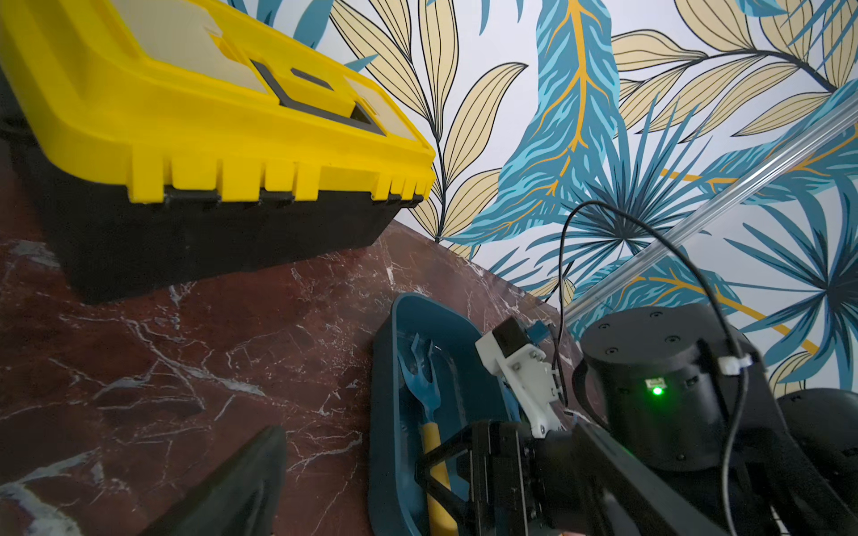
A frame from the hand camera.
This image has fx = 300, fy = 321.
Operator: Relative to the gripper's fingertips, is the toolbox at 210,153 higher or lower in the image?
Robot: In the image, the toolbox at 210,153 appears higher than the gripper's fingertips.
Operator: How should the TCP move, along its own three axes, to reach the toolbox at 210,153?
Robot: Shift 12.8 cm left, 6.4 cm up and 12.3 cm forward.
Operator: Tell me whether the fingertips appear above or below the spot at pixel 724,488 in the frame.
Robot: The fingertips appear above the spot at pixel 724,488 in the frame.
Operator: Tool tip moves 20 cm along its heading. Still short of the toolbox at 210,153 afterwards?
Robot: no
